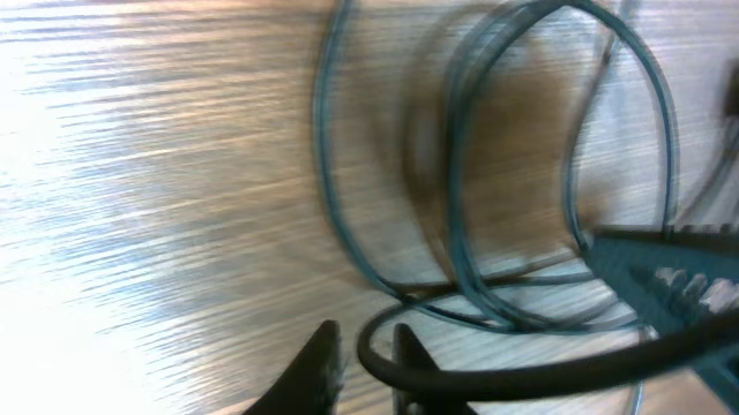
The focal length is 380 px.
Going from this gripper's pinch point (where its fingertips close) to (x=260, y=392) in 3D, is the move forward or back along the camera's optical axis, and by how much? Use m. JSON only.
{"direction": "back", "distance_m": 0.036}

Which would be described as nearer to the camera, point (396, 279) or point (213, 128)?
point (213, 128)

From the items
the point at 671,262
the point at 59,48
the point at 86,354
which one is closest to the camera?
the point at 59,48

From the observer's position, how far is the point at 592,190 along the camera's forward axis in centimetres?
16.5

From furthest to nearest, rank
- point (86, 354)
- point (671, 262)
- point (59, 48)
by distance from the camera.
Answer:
point (671, 262)
point (86, 354)
point (59, 48)

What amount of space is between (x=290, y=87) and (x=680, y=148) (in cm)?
19.0

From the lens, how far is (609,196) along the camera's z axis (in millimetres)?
170

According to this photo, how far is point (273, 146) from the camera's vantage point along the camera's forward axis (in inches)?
4.20

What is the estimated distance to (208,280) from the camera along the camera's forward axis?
4.37 inches

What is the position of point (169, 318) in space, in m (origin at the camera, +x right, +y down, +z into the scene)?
(-0.059, 0.033, 0.110)

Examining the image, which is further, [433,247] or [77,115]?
[433,247]

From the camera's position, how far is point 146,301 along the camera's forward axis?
0.106 metres

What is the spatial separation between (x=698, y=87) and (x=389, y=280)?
17.0cm

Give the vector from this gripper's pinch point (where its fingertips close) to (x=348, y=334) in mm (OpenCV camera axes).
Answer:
(-7, 13, 42)

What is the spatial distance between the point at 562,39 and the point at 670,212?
123 millimetres

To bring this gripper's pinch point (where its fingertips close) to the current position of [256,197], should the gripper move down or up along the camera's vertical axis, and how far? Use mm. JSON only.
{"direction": "up", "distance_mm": 37}

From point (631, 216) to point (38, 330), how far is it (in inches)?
9.14

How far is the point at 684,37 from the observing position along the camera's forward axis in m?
0.158

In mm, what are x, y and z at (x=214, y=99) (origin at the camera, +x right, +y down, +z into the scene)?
(-41, -28, 97)

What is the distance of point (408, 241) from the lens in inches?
5.30

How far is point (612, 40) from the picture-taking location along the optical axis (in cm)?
14.4

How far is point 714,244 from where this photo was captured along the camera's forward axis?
125mm

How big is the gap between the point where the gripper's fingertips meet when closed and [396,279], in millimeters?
44

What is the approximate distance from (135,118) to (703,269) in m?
0.177

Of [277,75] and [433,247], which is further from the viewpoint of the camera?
[433,247]

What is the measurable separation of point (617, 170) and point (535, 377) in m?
0.143

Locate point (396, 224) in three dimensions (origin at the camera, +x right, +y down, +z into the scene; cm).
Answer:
(0.9, 0.5, 13.1)
